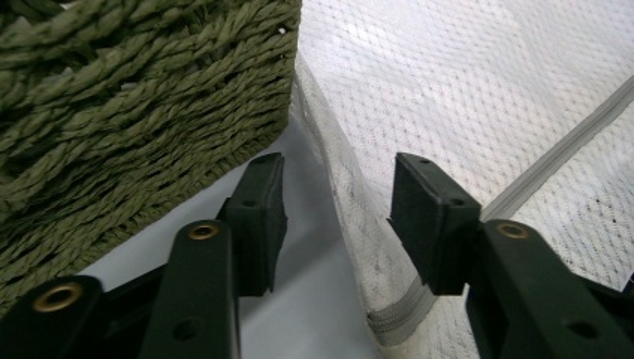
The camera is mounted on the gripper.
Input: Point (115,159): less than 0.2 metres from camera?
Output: yes
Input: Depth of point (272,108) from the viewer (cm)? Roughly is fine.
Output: ~14 centimetres
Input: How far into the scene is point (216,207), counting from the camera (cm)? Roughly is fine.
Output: ~15 centimetres
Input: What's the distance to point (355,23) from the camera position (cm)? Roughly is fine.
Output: ~19 centimetres
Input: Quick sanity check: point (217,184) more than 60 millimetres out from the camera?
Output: yes
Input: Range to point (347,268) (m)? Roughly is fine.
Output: ~0.15 metres
